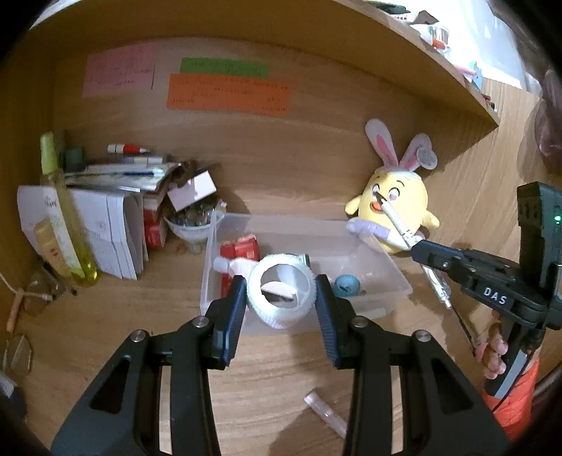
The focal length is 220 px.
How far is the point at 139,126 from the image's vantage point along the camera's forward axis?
10.93 inches

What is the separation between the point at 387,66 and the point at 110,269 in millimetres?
507

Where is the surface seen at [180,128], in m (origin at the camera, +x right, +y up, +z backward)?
(-0.168, 0.165, -0.307)

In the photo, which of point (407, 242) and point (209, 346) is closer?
point (209, 346)

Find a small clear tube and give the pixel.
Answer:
(325,414)

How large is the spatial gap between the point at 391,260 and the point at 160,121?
0.428m

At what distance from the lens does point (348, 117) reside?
0.371 meters

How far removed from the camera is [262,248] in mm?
354

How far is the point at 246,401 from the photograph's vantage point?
16.4 cm

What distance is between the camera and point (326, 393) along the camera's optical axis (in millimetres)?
182

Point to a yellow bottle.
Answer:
(67, 224)

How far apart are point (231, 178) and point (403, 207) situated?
32.3 centimetres

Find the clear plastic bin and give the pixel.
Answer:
(393, 277)

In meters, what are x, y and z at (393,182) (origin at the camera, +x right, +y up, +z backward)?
(0.214, 0.084, -0.366)

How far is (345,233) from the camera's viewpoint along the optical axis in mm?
368

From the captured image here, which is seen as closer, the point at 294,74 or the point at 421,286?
the point at 294,74

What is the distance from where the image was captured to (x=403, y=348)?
0.212 feet

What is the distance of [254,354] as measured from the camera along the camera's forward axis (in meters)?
0.214

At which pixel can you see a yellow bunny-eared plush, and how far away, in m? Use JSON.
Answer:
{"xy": [411, 201], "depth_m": 0.349}

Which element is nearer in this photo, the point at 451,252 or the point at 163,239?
the point at 451,252

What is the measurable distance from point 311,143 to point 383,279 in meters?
0.275

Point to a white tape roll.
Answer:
(279, 296)
